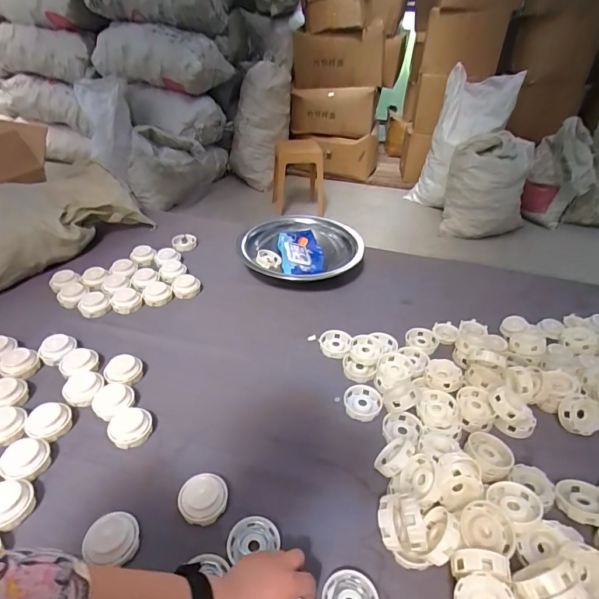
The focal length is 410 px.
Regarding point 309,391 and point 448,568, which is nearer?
point 448,568

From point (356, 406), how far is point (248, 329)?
25.7 cm

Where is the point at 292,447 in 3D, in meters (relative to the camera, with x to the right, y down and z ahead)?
(-0.010, 0.218, 0.604)

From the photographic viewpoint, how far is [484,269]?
981 mm

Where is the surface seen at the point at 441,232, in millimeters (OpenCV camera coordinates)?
(842, -397, 2432)

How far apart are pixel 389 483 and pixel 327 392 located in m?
0.18

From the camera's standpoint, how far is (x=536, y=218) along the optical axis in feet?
8.24

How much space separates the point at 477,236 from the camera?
242.9 cm

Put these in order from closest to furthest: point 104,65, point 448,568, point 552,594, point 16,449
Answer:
point 552,594
point 448,568
point 16,449
point 104,65

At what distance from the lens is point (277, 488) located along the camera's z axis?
1.813ft

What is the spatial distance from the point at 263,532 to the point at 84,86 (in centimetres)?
246.6

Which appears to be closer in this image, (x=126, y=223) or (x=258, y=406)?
(x=258, y=406)

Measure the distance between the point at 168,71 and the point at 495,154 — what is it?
178.0 cm

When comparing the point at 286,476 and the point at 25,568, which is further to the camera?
the point at 286,476

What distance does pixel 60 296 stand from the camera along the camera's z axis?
0.82 m

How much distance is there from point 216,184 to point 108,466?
244.2 centimetres

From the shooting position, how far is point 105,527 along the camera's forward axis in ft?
1.52

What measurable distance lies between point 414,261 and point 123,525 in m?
0.81

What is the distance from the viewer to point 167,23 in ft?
6.16

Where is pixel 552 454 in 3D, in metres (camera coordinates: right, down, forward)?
(0.378, 0.232, 0.617)

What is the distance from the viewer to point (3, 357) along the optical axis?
0.69 meters

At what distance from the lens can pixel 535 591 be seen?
414 millimetres

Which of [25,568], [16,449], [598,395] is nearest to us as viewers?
[25,568]
